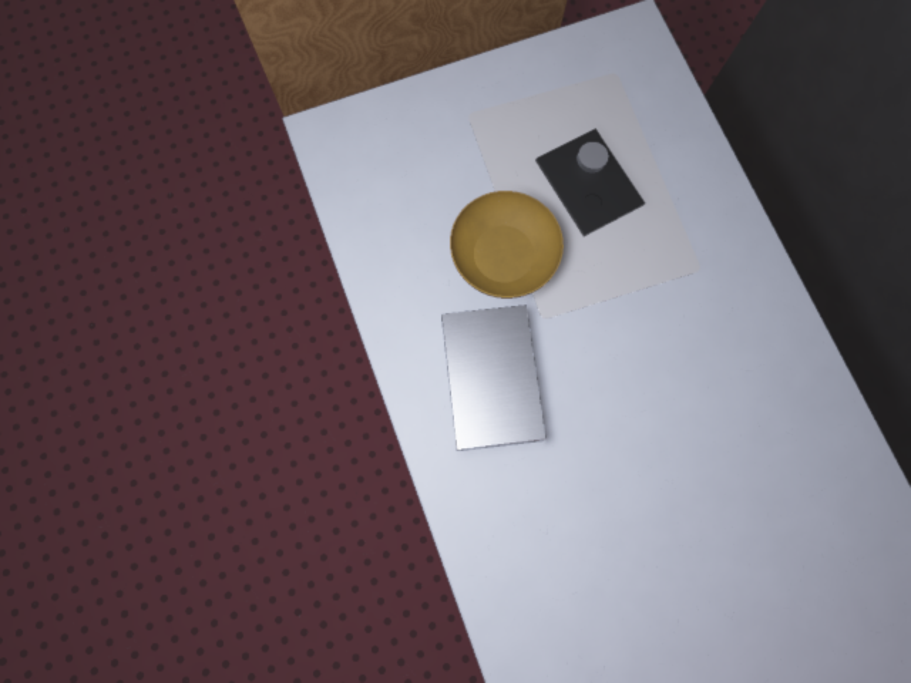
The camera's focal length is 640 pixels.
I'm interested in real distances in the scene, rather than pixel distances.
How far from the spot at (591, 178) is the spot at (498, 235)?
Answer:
approximately 6.4 inches
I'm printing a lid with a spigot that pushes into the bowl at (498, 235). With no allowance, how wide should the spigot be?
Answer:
approximately 6.0 inches
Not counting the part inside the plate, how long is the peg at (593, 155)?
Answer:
approximately 0.5 inches
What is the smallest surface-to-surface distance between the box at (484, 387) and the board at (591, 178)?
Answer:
approximately 5.7 inches
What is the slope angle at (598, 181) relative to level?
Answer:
approximately 0°
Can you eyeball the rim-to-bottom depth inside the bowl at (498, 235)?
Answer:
approximately 1.6 inches
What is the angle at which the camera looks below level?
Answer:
approximately 77°
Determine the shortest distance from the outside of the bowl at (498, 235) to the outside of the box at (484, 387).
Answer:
approximately 0.4 inches
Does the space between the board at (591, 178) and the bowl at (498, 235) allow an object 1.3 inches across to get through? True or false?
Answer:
true
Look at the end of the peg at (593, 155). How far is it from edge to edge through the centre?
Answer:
approximately 1.7 inches
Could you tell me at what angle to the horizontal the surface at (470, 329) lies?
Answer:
approximately 0°
